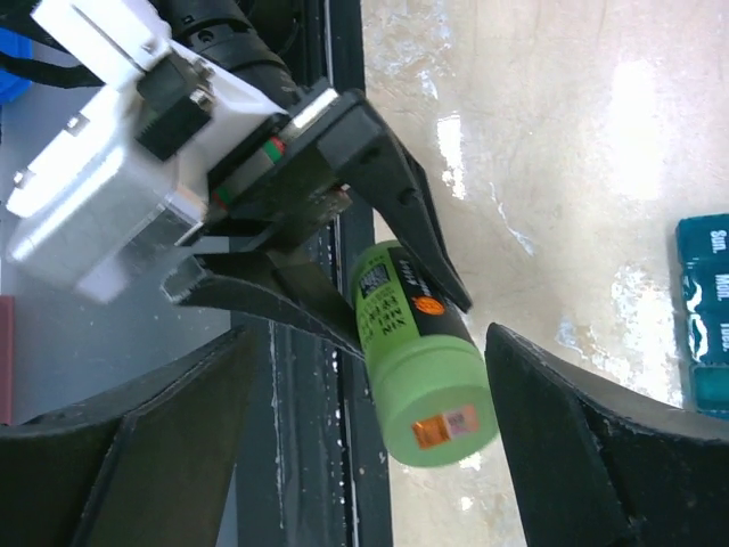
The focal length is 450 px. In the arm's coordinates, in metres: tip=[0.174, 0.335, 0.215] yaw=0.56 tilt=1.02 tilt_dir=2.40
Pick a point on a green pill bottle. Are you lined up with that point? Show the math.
Green pill bottle: at (426, 367)
Where the gripper would land if lowered straight down: (403, 331)
Offset right in the picture ≈ 0.013 m
Offset up in the picture ≈ -0.013 m
Picture right, in the arm's axes = (cos(yaw), sin(yaw)) = (cos(0.56), sin(0.56)) = (0.847, 0.531)
Picture up, in the arm's axes = (-sin(yaw), cos(yaw)) = (-0.531, 0.847)
Move = offset right × picture right + offset up × picture up = 0.013 × (0.847, 0.531) + (-0.013) × (-0.531, 0.847) = (0.018, -0.004) m
Target = tip + move = (0.174, 0.335) + (0.018, -0.004) = (0.192, 0.331) m
Distance to move = √(0.018² + (-0.004)²) = 0.018 m
Lined up (within 0.02 m)? 0.018 < 0.02, so yes
